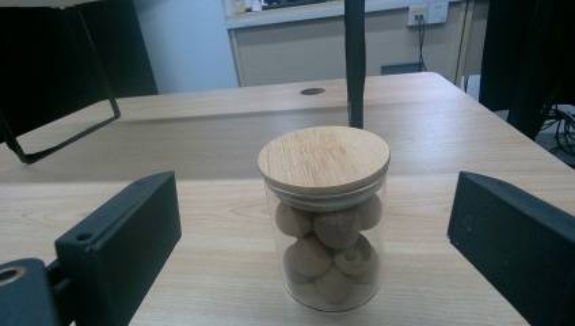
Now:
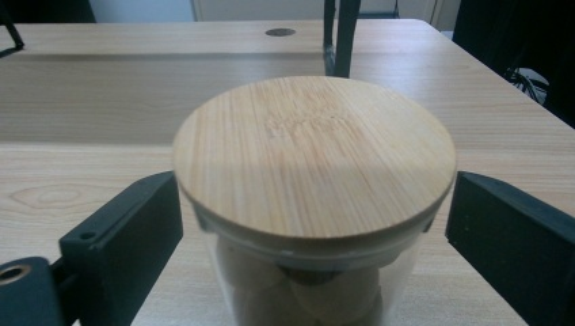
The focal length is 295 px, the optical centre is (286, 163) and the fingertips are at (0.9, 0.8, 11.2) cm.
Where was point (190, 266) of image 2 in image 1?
[251, 251]
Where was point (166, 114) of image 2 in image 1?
[228, 158]
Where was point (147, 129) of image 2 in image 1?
[213, 167]
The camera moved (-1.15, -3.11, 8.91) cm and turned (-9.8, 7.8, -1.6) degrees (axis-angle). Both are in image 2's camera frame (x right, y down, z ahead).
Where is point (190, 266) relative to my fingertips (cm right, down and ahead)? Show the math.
In image 1: (251, 251)
Lens distortion: small
With the camera's turn undone = (251, 251) rotated by (9.8, -7.8, 1.6) degrees = (210, 198)
Disparity in y = 198 - 266 = -68 px
Pixels from centre = 198 - 163 = 35 px
Depth = (focal length * move down - pixels from centre * move ahead) / disparity = (295 * (-3.11) - 35 * 8.91) / (-68) = (-917.45 - 311.85) / (-68) = -1229.3 / (-68) = 18.1 cm
Right of the camera = (x - centre x) * depth / focal length = (190 - 286) * 18.1 / 295 = -5.9 cm
Down from the camera = (y - centre y) * depth / focal length = (266 - 163) * 18.1 / 295 = 6.3 cm
From the fingertips = (right, down, depth) - fingertips = (-5.9, 6.3, 18.1) - (0.9, 0.8, 11.2) = (-6.8, 5.5, 6.9) cm
Between the fingers? no
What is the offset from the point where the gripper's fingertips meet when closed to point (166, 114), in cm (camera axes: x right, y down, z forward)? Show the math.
In image 1: (228, 158)
Lens distortion: small
With the camera's turn undone = (228, 158) rotated by (9.8, -7.8, 1.6) degrees = (184, 103)
Disparity in x = 184 - 166 = 18 px
Pixels from centre = 184 - 286 = -102 px
Depth = (focal length * move right - pixels from centre * move ahead) / disparity = (295 * (-1.15) - (-102) * 8.91) / 18 = (-339.25 - (-908.82)) / 18 = 569.57 / 18 = 31.6 cm
Right of the camera = (x - centre x) * depth / focal length = (166 - 286) * 31.6 / 295 = -12.9 cm
Down from the camera = (y - centre y) * depth / focal length = (114 - 163) * 31.6 / 295 = -5.2 cm
From the fingertips = (right, down, depth) - fingertips = (-12.9, -5.2, 31.6) - (0.9, 0.8, 11.2) = (-13.8, -6.0, 20.4) cm
Between the fingers? no
